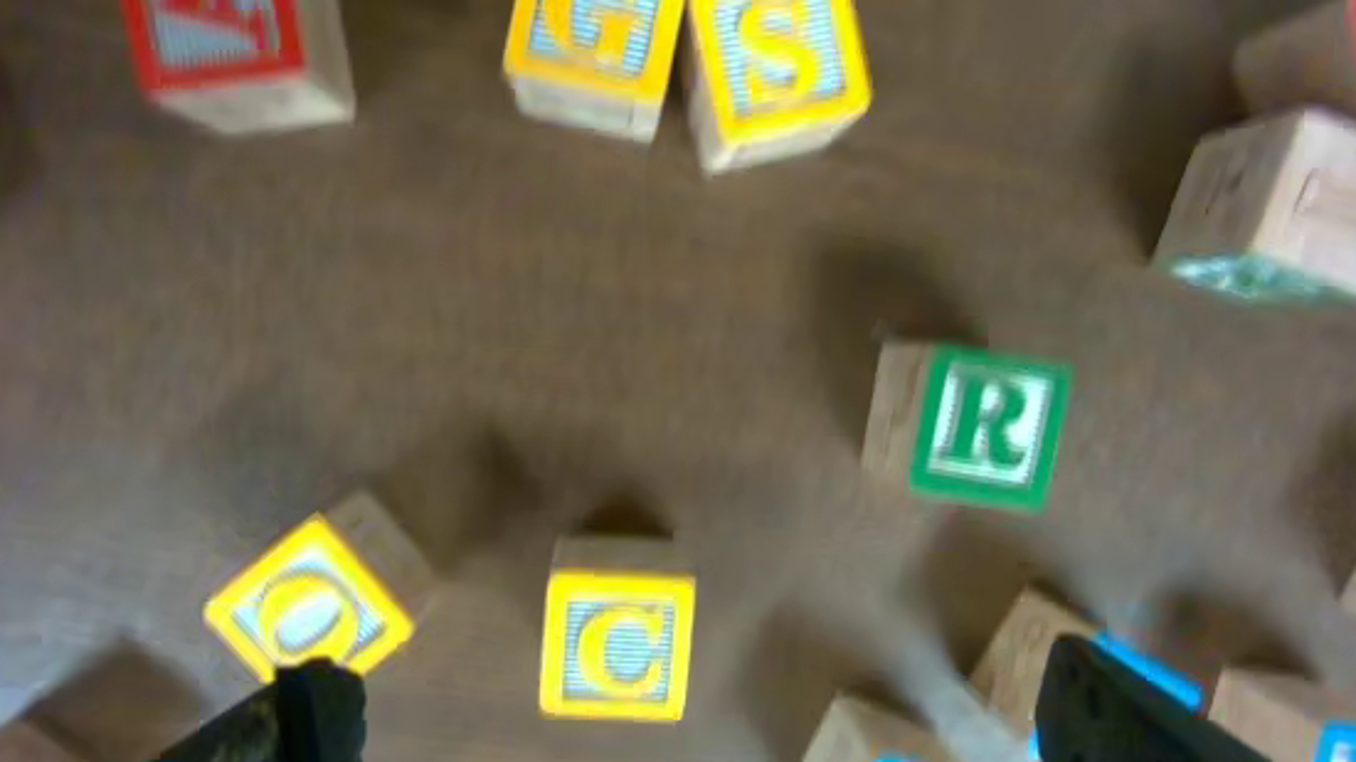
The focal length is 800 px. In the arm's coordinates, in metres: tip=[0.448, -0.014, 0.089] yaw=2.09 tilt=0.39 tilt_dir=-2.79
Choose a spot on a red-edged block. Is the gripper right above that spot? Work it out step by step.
Red-edged block: pixel (237, 30)
Going straight down, the gripper lands at: (644, 544)
Offset right in the image ≈ -0.076 m
Offset up in the image ≈ 0.100 m
Image right, in the arm's axes = (cos(yaw), sin(yaw)) = (cos(2.09), sin(2.09)) = (-0.496, 0.868)
Image up, in the arm's axes = (-sin(yaw), cos(yaw)) = (-0.868, -0.496)
Move = offset right × image right + offset up × image up = -0.076 × (-0.496, 0.868) + 0.100 × (-0.868, -0.496) = (-0.049, -0.116) m
New position = tip + move = (0.448, -0.014) + (-0.049, -0.116) = (0.399, -0.130) m
Distance to move = √((-0.049)² + (-0.116)²) = 0.126 m
Lined up (within 0.02 m)? 0.126 ≥ 0.02, so no
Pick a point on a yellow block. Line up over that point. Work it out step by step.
Yellow block: pixel (620, 615)
Going straight down, the gripper lands at: (644, 544)
Offset right in the image ≈ -0.005 m
Offset up in the image ≈ -0.012 m
Image right, in the arm's axes = (cos(yaw), sin(yaw)) = (cos(2.09), sin(2.09)) = (-0.496, 0.868)
Image up, in the arm's axes = (-sin(yaw), cos(yaw)) = (-0.868, -0.496)
Move = offset right × image right + offset up × image up = -0.005 × (-0.496, 0.868) + (-0.012) × (-0.868, -0.496) = (0.013, 0.002) m
New position = tip + move = (0.448, -0.014) + (0.013, 0.002) = (0.461, -0.012) m
Distance to move = √(0.013² + 0.002²) = 0.013 m
Lined up before the move (within 0.02 m)? 0.013 < 0.02, so yes
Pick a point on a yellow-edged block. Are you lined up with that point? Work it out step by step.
Yellow-edged block: pixel (592, 28)
Going straight down, the gripper lands at: (644, 544)
Offset right in the image ≈ -0.010 m
Offset up in the image ≈ 0.101 m
Image right, in the arm's axes = (cos(yaw), sin(yaw)) = (cos(2.09), sin(2.09)) = (-0.496, 0.868)
Image up, in the arm's axes = (-sin(yaw), cos(yaw)) = (-0.868, -0.496)
Move = offset right × image right + offset up × image up = -0.010 × (-0.496, 0.868) + 0.101 × (-0.868, -0.496) = (-0.083, -0.059) m
New position = tip + move = (0.448, -0.014) + (-0.083, -0.059) = (0.365, -0.073) m
Distance to move = √((-0.083)² + (-0.059)²) = 0.102 m
Lined up (within 0.02 m)? 0.102 ≥ 0.02, so no
